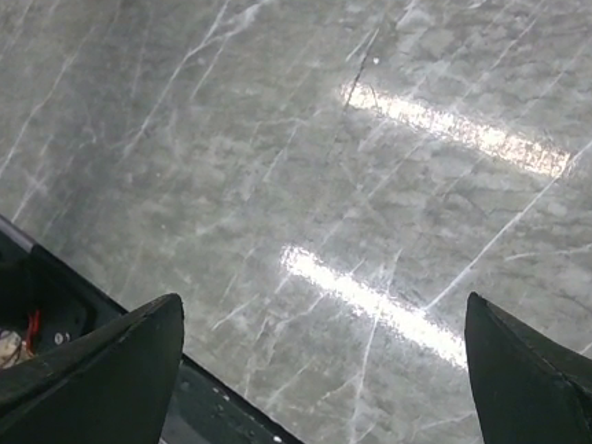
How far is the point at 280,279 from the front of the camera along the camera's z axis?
0.383 m

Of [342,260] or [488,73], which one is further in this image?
[342,260]

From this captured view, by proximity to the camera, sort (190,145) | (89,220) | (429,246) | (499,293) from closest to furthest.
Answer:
(499,293) → (429,246) → (190,145) → (89,220)

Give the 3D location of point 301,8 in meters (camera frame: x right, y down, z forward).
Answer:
(0.004, -0.153, 0.394)

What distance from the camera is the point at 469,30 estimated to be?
322 millimetres

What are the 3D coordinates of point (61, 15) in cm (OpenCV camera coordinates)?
(-23.2, -20.4, 56.0)

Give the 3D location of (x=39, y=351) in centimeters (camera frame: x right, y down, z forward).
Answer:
(-23.6, 12.0, 51.2)

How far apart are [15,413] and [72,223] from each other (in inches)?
18.75

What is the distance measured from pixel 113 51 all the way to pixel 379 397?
38.6cm

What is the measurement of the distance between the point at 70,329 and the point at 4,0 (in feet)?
1.246

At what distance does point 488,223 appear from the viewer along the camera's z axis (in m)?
0.305

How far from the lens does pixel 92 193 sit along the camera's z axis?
50.9 cm

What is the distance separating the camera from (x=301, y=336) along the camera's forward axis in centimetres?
36.9

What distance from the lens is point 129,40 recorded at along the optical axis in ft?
1.633

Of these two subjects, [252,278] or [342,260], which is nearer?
[342,260]

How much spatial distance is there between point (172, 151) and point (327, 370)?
22.2cm

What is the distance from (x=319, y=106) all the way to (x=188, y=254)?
157mm

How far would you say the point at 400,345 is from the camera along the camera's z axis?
32.9 centimetres

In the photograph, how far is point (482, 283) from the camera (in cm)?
30.4

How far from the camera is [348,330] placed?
0.350 metres

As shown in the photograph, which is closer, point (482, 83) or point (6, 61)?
point (482, 83)

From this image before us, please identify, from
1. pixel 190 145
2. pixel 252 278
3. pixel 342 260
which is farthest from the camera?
pixel 190 145

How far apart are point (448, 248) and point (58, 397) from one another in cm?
26.4
